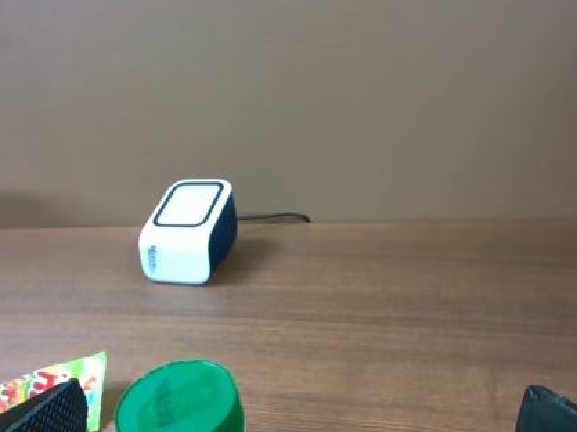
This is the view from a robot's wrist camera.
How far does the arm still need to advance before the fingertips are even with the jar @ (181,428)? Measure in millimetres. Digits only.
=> 89
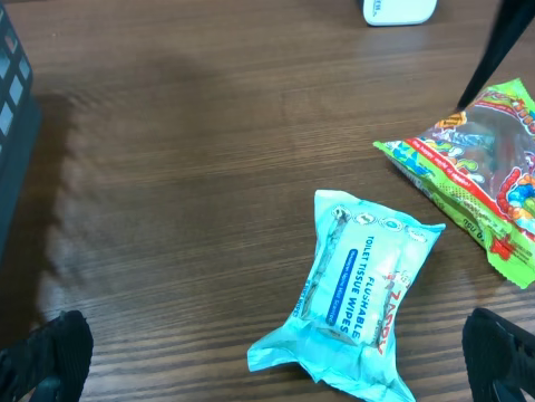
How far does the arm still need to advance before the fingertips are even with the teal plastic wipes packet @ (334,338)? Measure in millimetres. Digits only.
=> 55
